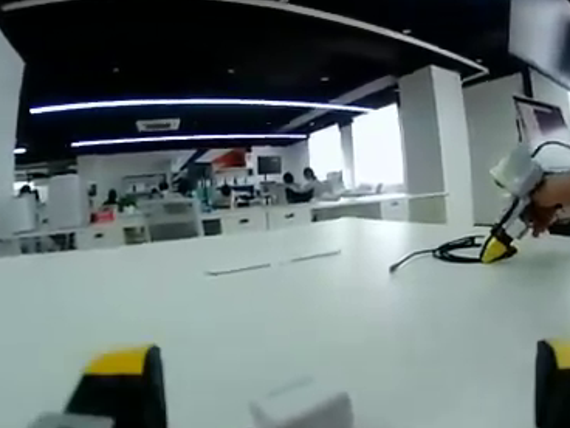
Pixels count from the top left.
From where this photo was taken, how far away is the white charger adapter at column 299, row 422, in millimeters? 137mm
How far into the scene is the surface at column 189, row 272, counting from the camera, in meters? 0.637m
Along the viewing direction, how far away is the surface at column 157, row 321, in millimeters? 375mm
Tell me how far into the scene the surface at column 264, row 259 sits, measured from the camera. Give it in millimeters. 723mm
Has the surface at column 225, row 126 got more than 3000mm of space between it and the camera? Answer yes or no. yes
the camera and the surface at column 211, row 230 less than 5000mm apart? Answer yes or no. yes
